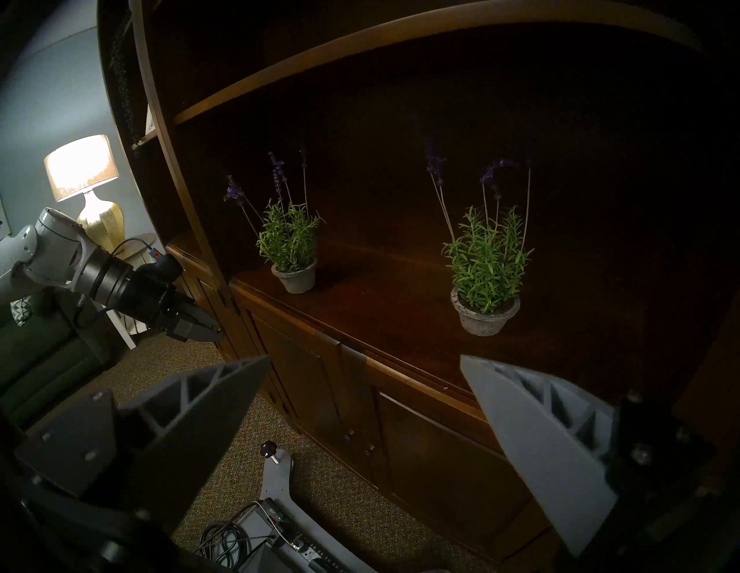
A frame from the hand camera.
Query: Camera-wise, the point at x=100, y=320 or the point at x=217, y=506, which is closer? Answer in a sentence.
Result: From the camera's viewpoint, the closer of the point at x=100, y=320 and the point at x=217, y=506 is the point at x=217, y=506.
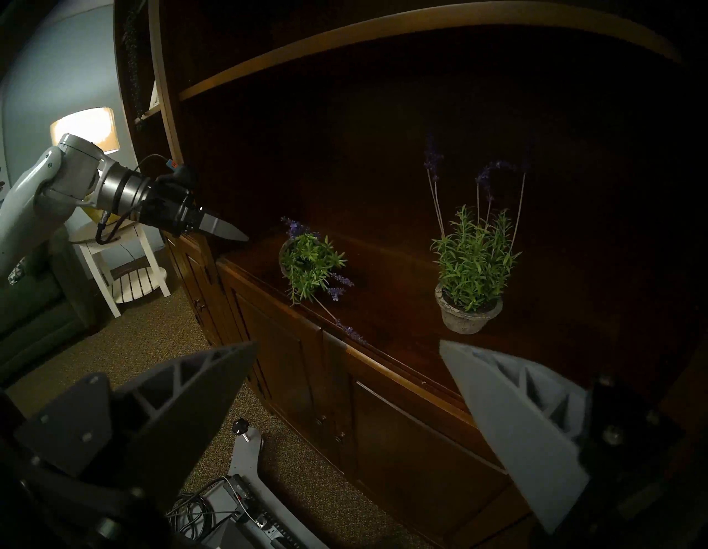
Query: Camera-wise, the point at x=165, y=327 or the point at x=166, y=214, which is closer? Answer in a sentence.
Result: From the camera's viewpoint, the closer of the point at x=165, y=327 and the point at x=166, y=214 is the point at x=166, y=214.
